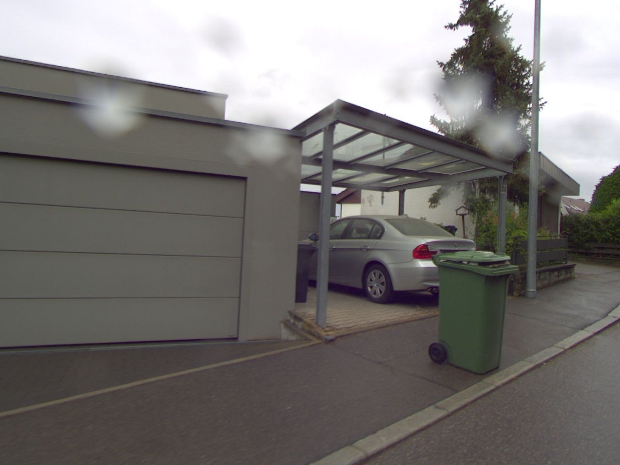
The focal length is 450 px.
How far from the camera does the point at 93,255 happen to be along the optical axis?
557cm

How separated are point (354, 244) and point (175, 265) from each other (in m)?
3.14

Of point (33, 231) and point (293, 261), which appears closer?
point (33, 231)

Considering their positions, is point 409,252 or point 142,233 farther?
point 409,252

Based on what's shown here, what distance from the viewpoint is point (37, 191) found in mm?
5329

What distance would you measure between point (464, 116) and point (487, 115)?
134 centimetres

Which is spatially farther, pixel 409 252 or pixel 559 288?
pixel 559 288

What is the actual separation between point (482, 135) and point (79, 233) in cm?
988

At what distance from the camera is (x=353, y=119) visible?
5.52m

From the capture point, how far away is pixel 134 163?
565 centimetres

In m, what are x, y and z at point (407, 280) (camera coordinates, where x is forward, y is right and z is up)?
(6.83, 1.47, -0.70)

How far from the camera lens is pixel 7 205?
523 centimetres

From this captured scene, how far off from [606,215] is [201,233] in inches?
680

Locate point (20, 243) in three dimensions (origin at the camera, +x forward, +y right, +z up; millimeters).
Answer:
(5286, -3323, -124)

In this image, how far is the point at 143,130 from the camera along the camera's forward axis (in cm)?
570

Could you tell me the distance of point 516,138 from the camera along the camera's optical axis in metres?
11.0

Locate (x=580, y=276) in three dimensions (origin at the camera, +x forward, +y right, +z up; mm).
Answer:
(10674, 6446, -1003)

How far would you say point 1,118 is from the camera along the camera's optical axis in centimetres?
512

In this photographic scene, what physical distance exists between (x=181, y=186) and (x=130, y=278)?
1.28 metres

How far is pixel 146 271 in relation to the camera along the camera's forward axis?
5.77 meters

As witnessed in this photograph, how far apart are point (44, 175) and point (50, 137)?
42cm

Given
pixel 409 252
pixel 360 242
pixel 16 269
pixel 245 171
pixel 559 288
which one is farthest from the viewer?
pixel 559 288

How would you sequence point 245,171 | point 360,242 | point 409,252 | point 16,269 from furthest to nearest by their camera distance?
point 360,242 → point 409,252 → point 245,171 → point 16,269
